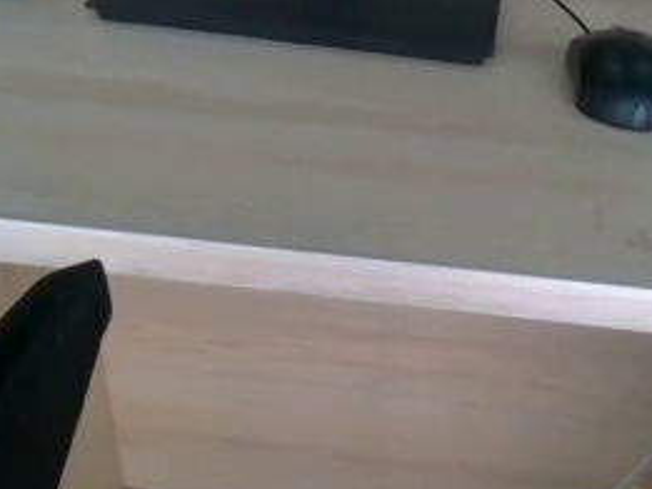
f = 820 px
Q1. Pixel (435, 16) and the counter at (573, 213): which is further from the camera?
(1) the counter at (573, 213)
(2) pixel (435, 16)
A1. 2

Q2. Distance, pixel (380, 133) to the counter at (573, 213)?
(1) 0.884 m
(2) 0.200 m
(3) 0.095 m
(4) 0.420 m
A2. 3

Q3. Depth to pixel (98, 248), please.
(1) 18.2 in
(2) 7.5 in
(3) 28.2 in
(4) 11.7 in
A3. 4

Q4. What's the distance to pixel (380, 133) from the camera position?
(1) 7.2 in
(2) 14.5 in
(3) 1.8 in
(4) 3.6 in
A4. 2

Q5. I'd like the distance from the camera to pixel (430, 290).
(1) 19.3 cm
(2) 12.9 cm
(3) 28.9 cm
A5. 3

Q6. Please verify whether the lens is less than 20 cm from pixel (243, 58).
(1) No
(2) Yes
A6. 1

